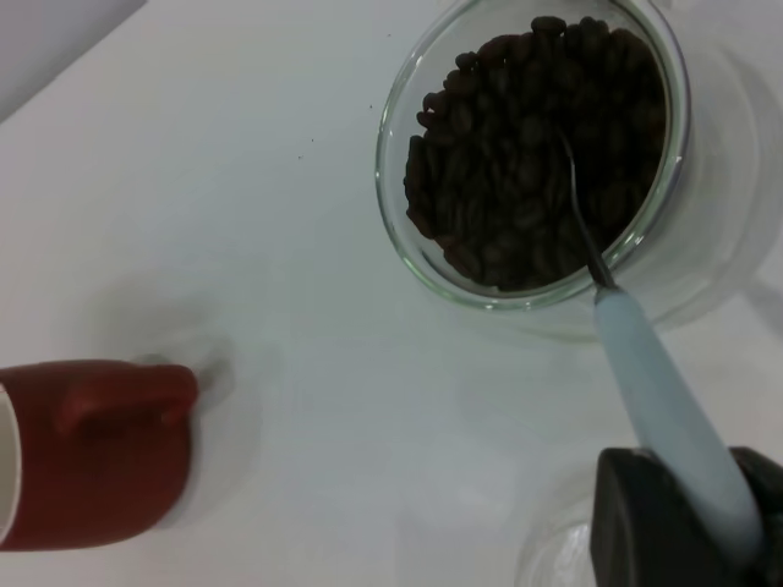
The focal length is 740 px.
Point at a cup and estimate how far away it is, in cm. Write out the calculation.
Location: (96, 431)
Endpoints: (99, 361), (99, 544)
Size in pixels = 544 - 361 = 183 px
True size: about 8.9 cm
Depth = focal length * true size / size in pixels = 740 * 8.9 / 183 = 36.0 cm
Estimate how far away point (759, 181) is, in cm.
22.2
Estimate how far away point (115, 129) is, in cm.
44.8
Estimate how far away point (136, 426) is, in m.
0.350
